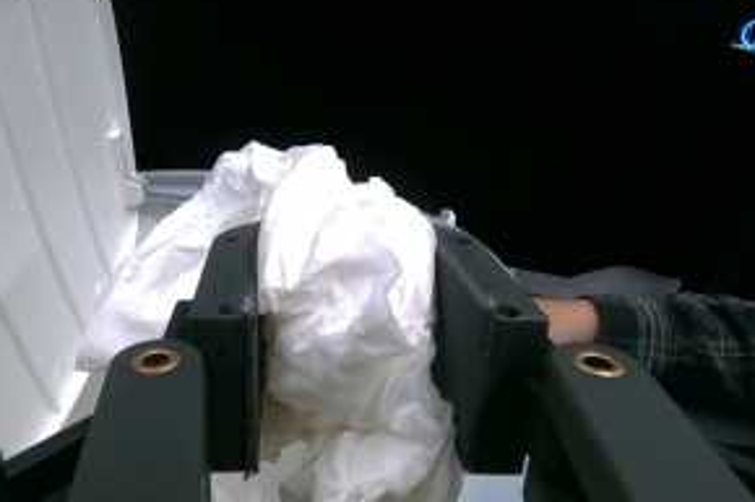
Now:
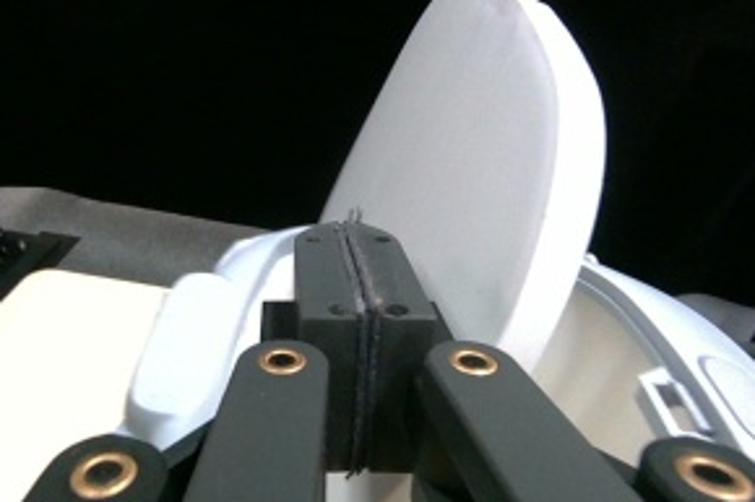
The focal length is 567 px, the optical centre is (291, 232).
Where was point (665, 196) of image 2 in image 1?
[586, 172]
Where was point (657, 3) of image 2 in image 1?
out of view
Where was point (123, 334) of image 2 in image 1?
hidden
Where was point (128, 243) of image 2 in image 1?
hidden
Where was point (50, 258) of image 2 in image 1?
out of view
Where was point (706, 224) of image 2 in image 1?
[625, 199]
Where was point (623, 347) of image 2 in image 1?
hidden
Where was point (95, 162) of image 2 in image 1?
hidden
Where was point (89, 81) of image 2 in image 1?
hidden
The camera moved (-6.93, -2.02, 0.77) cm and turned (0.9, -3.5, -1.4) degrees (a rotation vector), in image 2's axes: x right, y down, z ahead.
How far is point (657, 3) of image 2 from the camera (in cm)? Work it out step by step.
Match in image 1: out of view, so can't triangulate
Depth by eye: about 104.4 cm
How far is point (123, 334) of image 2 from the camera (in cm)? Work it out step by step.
Match in image 1: hidden, so can't triangulate
Depth by eye: about 55.0 cm
